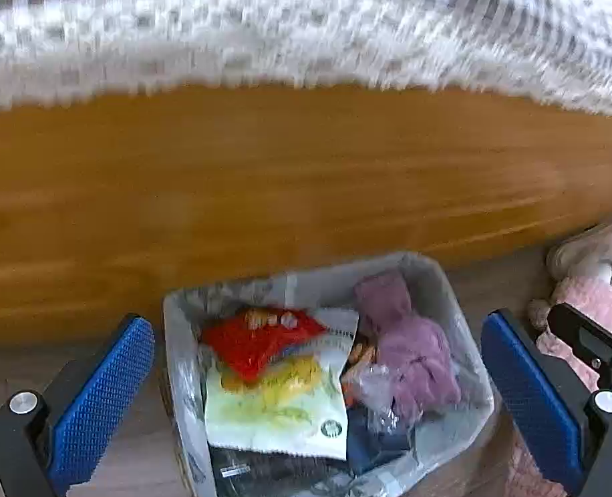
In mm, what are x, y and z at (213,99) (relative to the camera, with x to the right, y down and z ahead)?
(-36, -56, 147)

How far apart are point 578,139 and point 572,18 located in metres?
0.13

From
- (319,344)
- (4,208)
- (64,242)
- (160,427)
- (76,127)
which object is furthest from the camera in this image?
(160,427)

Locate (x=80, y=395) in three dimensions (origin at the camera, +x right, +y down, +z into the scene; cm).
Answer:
(-4.9, 3.3, 7.6)

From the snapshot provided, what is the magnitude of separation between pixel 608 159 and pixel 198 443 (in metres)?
0.47

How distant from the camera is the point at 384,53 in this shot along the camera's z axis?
0.14m

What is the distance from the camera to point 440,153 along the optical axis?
0.779 feet

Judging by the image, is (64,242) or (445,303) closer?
(64,242)

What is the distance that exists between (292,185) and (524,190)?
244 mm

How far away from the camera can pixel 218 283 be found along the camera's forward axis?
326mm

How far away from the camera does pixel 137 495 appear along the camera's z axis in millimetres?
378

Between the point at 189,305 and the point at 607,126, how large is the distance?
0.38 meters

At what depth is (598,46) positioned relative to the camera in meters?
0.19

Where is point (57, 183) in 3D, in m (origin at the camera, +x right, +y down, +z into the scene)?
(-0.113, -0.026, 0.161)

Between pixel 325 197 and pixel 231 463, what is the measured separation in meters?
0.22

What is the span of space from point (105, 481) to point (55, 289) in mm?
270

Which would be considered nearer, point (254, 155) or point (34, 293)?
point (254, 155)

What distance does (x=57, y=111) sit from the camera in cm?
12.6

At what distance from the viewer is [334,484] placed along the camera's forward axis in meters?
0.31

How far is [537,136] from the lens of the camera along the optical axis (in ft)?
0.82

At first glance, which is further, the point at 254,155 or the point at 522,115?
the point at 522,115

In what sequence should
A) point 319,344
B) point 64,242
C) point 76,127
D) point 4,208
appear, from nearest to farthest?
point 76,127 < point 4,208 < point 64,242 < point 319,344

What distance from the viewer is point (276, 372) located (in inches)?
12.99
